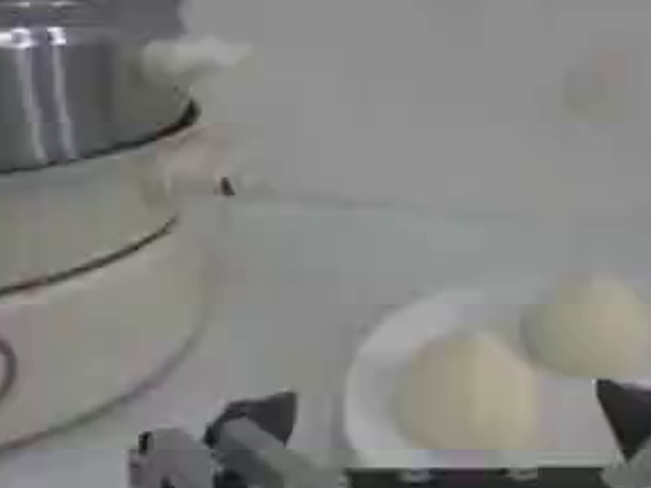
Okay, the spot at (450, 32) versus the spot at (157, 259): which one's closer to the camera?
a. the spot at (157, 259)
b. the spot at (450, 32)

a.

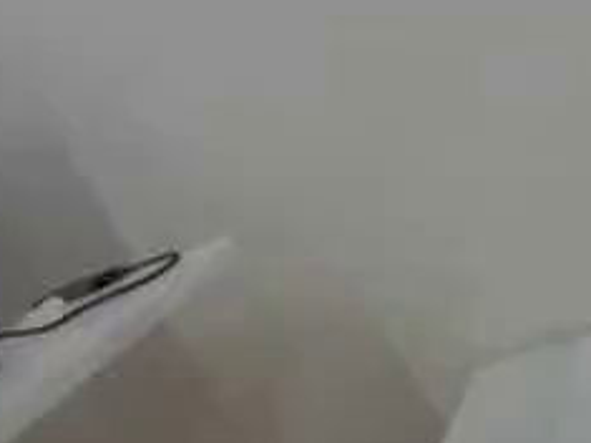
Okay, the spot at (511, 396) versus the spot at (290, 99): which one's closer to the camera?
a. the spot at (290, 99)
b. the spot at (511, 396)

b.

